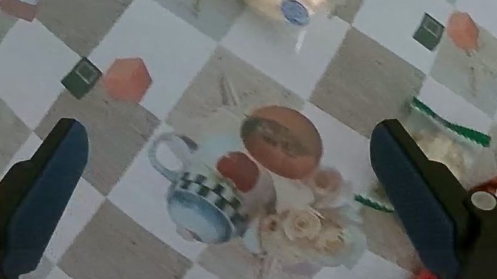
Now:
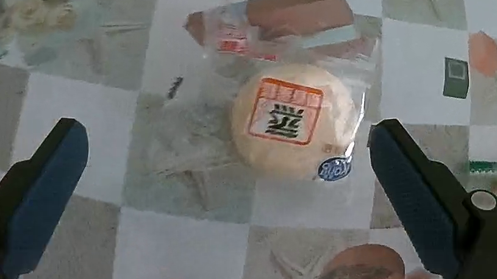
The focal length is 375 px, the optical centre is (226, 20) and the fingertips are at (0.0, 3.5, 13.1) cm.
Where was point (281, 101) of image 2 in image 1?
out of view
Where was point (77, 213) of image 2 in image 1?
out of view
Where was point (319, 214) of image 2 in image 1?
[271, 63]
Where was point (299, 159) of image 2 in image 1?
out of view
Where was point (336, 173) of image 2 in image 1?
[295, 18]
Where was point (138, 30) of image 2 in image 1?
out of view
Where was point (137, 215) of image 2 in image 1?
[147, 2]
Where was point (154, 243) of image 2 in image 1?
[145, 25]
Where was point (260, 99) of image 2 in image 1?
out of view
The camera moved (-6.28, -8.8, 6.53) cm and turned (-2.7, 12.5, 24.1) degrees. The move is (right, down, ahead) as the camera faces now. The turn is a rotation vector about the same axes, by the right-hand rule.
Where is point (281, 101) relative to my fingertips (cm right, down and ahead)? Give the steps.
Same point in image 1: out of view, so can't triangulate
Depth by eye ≈ 14.7 cm
Right of the camera = (x − centre x) × depth ÷ focal length = (281 − 226) × 14.7 ÷ 375 = 2.2 cm
Down from the camera = (y − centre y) × depth ÷ focal length = (101 − 20) × 14.7 ÷ 375 = 3.2 cm
From the fingertips = (right, down, depth) − fingertips = (2.2, 3.2, 14.7) − (0.0, 3.5, 13.1) = (2.2, -0.3, 1.6) cm
If I closed now, would that point be between the fingertips? no
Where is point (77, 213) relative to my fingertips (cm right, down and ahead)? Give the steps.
Same point in image 1: out of view, so can't triangulate
Depth by eye ≈ 16.6 cm
Right of the camera ≈ -7.8 cm
Down from the camera ≈ 10.1 cm
From the fingertips = (right, down, depth) − fingertips = (-7.8, 10.1, 16.6) − (0.0, 3.5, 13.1) = (-7.8, 6.6, 3.5) cm
If I closed now, would that point be between the fingertips? no
